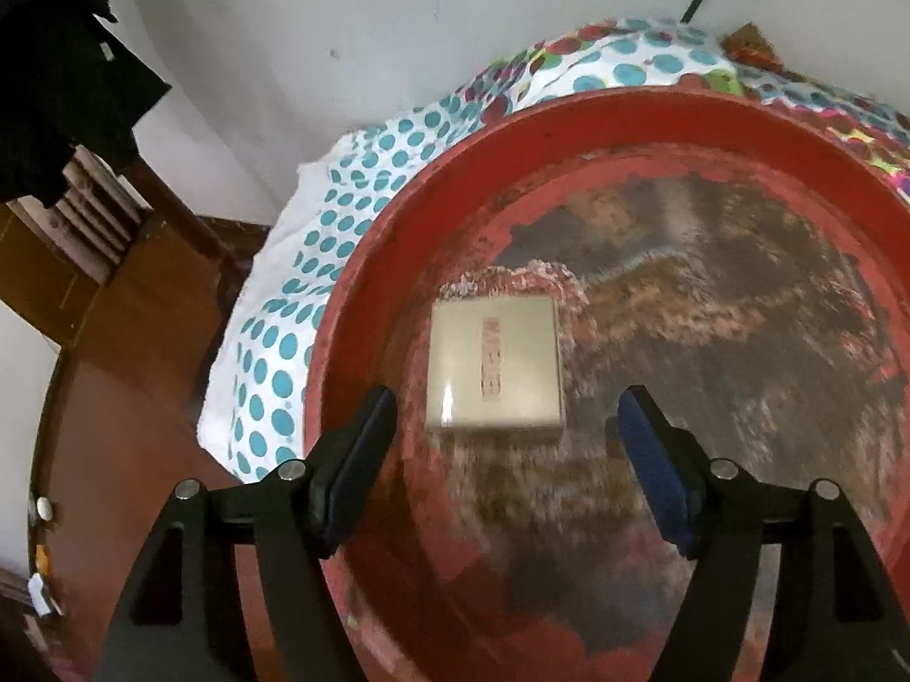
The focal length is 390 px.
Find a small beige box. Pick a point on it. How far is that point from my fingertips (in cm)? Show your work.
Where the fingertips would meet: pixel (506, 391), depth ≈ 13.1 cm
Small beige box: pixel (492, 361), depth ≈ 12.2 cm
Forward = object depth - fingertip depth = 12.2 - 13.1 = -0.9 cm
Right of the fingertips ≈ -0.4 cm
Down from the fingertips ≈ -1.2 cm
Straight-line distance = √(forward² + right² + down²) = √((-0.9)² + (-0.4)² + (-1.2)²) = 1.6 cm
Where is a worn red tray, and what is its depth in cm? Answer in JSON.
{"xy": [439, 590], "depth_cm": 11.8}
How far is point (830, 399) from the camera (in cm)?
13.0
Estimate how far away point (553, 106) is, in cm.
20.0
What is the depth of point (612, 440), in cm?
14.4
